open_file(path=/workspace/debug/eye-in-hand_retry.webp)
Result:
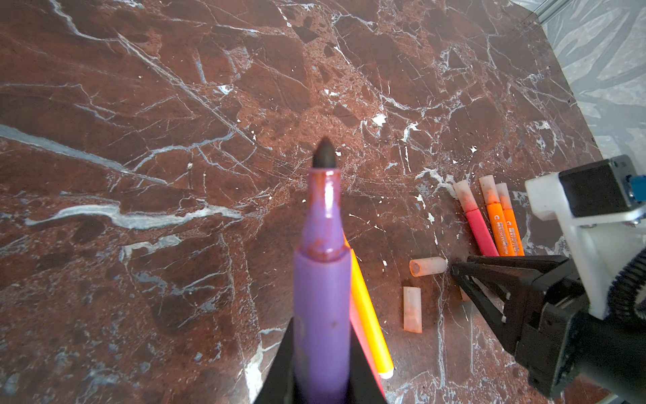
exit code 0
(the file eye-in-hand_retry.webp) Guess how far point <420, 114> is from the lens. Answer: 304 mm
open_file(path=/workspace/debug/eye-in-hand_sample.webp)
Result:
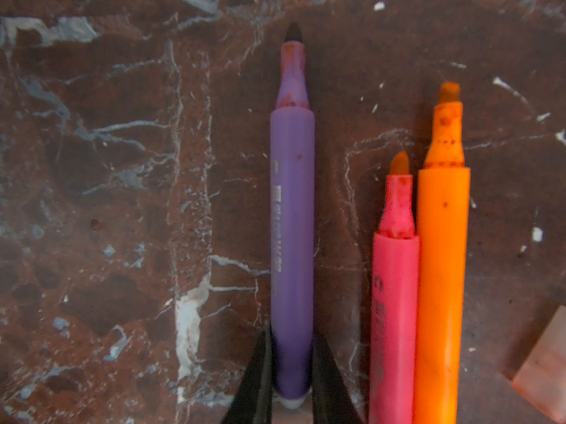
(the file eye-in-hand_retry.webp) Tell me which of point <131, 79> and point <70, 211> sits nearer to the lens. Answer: point <70, 211>
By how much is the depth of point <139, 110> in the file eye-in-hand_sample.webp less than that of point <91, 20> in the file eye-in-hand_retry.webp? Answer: 99 mm
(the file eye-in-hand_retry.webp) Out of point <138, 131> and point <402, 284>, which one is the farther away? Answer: point <402, 284>
